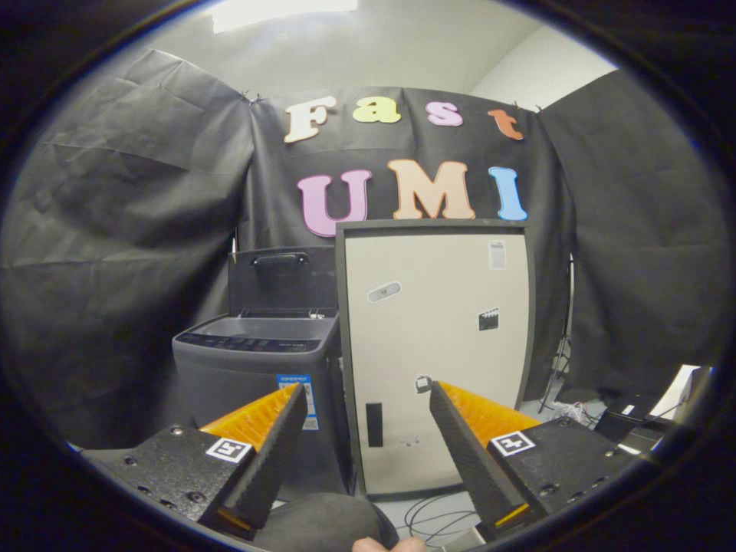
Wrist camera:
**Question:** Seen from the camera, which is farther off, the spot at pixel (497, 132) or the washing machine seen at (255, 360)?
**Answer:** The spot at pixel (497, 132), it's more distant.

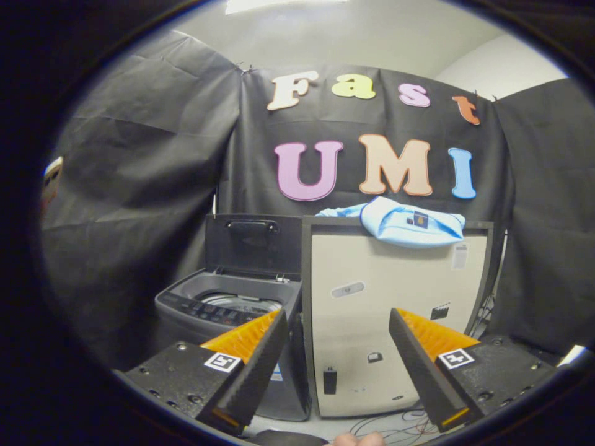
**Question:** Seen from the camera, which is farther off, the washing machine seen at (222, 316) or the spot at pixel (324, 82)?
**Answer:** The spot at pixel (324, 82), it's more distant.

